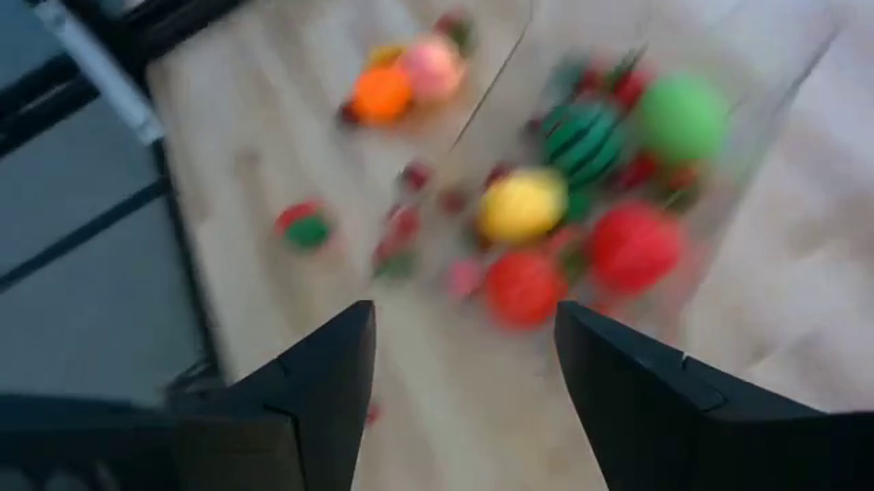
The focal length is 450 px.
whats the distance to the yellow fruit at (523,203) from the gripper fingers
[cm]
Approximately 21.9 centimetres.
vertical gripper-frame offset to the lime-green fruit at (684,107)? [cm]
I'd say 3.6 centimetres up.
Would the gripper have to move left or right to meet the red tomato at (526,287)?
Right, as far as I can tell.
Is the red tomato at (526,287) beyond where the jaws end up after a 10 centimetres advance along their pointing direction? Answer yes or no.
Yes.
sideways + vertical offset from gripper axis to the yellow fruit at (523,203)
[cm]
The gripper should go 5.2 centimetres right and 3.0 centimetres down.
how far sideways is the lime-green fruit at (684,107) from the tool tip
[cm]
Best guess: 16.5 centimetres right.
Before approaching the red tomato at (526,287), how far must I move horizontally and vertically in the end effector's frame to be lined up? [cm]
Aligning the claw with the red tomato at (526,287) in the gripper's frame takes 5.0 centimetres right and 7.8 centimetres down.
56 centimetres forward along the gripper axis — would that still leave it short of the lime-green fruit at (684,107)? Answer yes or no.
No.
